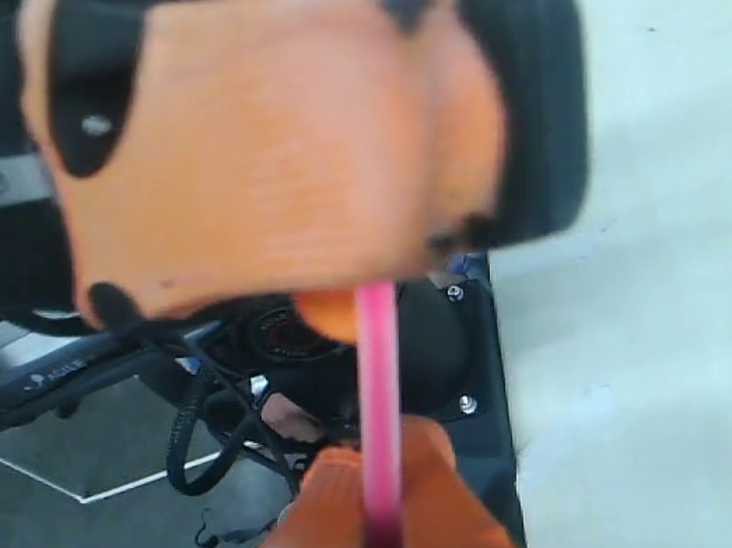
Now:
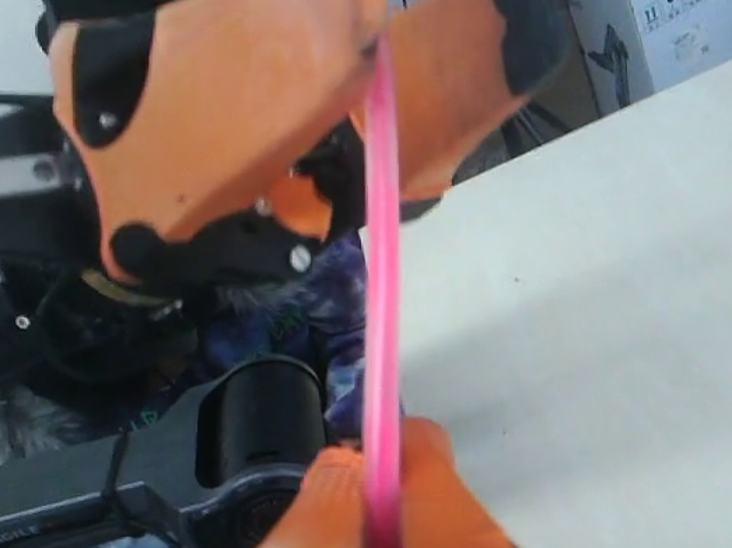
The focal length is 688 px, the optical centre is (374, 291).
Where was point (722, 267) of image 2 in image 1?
out of view
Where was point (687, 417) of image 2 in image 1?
out of view
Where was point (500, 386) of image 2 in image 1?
[605, 172]
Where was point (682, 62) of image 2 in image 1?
out of view
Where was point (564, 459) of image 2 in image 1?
[675, 272]
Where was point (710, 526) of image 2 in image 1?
out of view
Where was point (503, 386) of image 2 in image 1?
[609, 172]
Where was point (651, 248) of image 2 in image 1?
out of view
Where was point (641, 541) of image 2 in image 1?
out of view
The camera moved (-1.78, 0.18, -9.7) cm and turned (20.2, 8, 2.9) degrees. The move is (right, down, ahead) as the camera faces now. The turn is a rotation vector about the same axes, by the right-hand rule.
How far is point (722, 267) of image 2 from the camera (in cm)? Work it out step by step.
Match in image 1: out of view, so can't triangulate
Estimated depth ≈ 54.2 cm
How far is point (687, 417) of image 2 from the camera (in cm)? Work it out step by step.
Match in image 1: out of view, so can't triangulate
Estimated depth ≈ 45.5 cm
